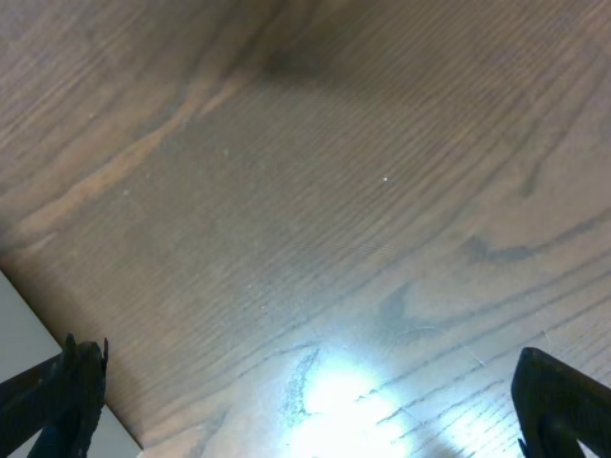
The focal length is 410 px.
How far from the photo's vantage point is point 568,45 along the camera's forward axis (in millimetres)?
268

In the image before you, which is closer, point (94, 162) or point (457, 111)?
point (457, 111)

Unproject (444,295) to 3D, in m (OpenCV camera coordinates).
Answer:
(0.097, 0.046, 0.285)

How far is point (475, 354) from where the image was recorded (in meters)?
0.286

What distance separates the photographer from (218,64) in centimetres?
29.2

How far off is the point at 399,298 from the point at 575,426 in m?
0.216

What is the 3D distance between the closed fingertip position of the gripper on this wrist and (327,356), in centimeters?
20.9

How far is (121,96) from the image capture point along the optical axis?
0.984ft

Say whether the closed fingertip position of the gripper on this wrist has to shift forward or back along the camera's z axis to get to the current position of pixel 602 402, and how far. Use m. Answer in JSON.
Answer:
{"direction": "back", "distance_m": 0.026}

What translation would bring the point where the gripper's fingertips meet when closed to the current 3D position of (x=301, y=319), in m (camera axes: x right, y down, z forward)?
(-0.003, 0.031, 0.201)

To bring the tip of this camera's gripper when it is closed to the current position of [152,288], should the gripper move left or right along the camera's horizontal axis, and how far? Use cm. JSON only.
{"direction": "left", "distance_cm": 11.4}

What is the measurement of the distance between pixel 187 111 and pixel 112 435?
0.243 m

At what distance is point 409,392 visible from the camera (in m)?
0.292

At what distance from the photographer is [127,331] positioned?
0.310 metres

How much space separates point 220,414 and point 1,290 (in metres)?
0.185

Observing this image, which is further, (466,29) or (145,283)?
(145,283)

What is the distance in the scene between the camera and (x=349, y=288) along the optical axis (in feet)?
0.957

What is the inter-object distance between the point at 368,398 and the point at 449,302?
3.55 inches

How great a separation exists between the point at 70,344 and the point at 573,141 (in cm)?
38.8

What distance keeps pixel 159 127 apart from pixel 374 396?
0.247 metres

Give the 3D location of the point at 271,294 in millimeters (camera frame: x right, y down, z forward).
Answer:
(-24, 47, 297)

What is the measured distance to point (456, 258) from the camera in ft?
0.929

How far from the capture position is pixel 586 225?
27.3cm

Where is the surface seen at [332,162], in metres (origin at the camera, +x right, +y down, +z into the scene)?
(0.019, -0.047, 0.288)
